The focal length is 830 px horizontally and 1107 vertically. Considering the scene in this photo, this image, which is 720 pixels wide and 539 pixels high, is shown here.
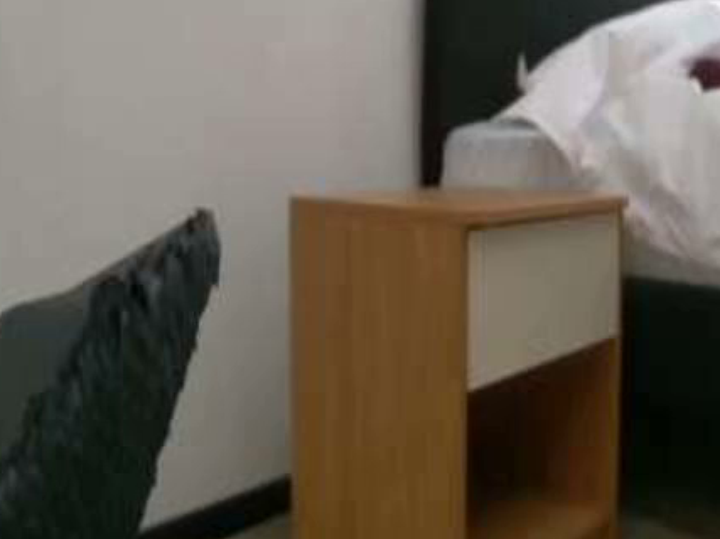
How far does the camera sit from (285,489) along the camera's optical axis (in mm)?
1454

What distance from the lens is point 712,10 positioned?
4.825ft

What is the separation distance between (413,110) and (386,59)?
101 mm

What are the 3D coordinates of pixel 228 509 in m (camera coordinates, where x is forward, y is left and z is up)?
(1.386, 0.206, -0.291)

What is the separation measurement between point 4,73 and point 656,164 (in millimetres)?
911

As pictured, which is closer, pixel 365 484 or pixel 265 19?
pixel 365 484

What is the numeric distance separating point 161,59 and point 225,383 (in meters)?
0.393

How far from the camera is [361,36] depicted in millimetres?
1518

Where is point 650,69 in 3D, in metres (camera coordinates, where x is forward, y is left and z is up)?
(1.349, -0.496, 0.257)

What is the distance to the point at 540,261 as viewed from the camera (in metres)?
1.043

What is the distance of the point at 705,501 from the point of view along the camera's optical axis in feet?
4.616

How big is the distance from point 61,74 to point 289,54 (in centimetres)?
37.8

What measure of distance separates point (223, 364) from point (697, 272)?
75.2 cm

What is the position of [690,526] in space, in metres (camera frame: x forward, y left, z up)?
(1.331, -0.558, -0.328)

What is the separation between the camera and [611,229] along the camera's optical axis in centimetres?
116.7

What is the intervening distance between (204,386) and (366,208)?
436 mm

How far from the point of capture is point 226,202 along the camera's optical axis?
1.349m

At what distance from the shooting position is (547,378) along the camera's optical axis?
4.230 feet

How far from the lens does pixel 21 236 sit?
3.777 feet
